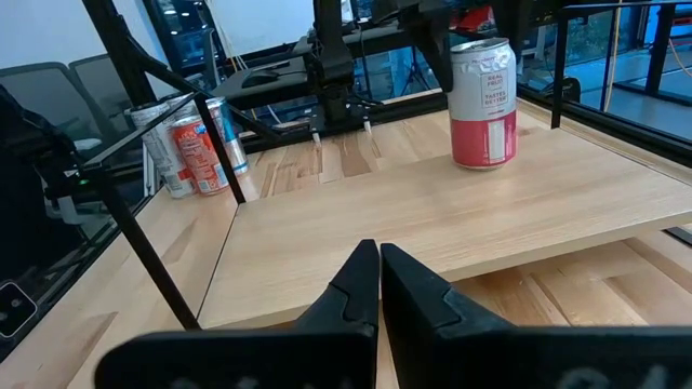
Need the left-right offset of the can at [481, 97] wrt the fingertips. Use inches. Round it. 4 inches to the right
For the can at [481, 97], give the up-or-down offset from the gripper's boresight in the wrist image. Use inches. Round it. 1 inch up
Estimate the camera's range to the can at [481, 97]. Use inches. Round it. 13 inches
